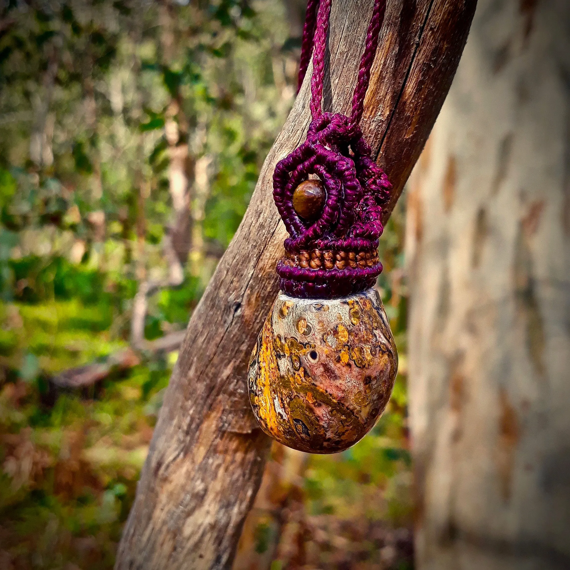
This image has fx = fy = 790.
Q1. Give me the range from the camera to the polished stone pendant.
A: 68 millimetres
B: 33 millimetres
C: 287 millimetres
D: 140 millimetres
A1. D: 140 millimetres

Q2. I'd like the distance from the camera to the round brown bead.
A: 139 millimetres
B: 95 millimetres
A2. A: 139 millimetres

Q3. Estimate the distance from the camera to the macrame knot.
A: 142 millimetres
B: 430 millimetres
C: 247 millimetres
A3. A: 142 millimetres

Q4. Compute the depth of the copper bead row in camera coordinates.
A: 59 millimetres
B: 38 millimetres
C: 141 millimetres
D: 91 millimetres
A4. C: 141 millimetres

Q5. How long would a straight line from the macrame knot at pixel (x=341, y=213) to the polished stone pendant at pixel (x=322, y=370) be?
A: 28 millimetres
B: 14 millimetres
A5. A: 28 millimetres

